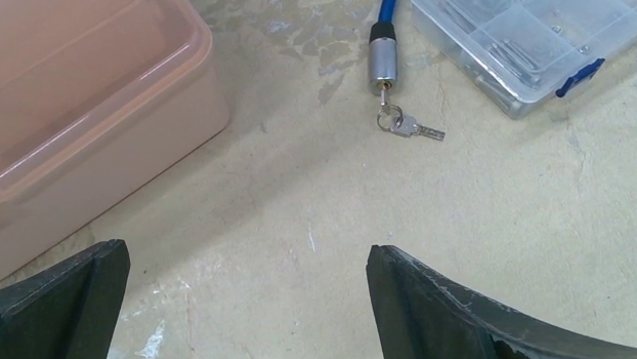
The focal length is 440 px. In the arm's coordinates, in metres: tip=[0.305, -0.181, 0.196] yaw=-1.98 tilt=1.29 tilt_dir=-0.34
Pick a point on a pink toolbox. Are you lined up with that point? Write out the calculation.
Pink toolbox: at (26, 93)
Where the gripper would land if lowered vertically: (315, 322)
Gap right in the image ≈ -0.135 m
Gap up in the image ≈ 0.104 m
Image right, in the arm's axes = (cos(yaw), sin(yaw)) = (cos(-1.98), sin(-1.98)) = (-0.398, -0.917)
Image up, in the arm's axes = (-sin(yaw), cos(yaw)) = (0.917, -0.398)
Move = gap right * image right + gap up * image up = -0.135 * (-0.398, -0.917) + 0.104 * (0.917, -0.398) = (0.149, 0.082) m
New position = tip + move = (0.305, -0.181) + (0.149, 0.082) = (0.454, -0.099) m
Length of the move = sqrt(0.149^2 + 0.082^2) = 0.170 m
Lined up (within 0.02 m)? 0.170 >= 0.02, so no
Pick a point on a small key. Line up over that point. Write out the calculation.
Small key: at (406, 127)
Where the gripper would land if lowered vertically: (315, 322)
Gap right in the image ≈ 0.079 m
Gap up in the image ≈ 0.145 m
Image right, in the arm's axes = (cos(yaw), sin(yaw)) = (cos(-1.98), sin(-1.98)) = (-0.398, -0.917)
Image up, in the arm's axes = (-sin(yaw), cos(yaw)) = (0.917, -0.398)
Move = gap right * image right + gap up * image up = 0.079 * (-0.398, -0.917) + 0.145 * (0.917, -0.398) = (0.102, -0.130) m
New position = tip + move = (0.305, -0.181) + (0.102, -0.130) = (0.407, -0.311) m
Length of the move = sqrt(0.102^2 + (-0.130)^2) = 0.165 m
Lined up before the move (within 0.02 m)? 0.165 >= 0.02, so no
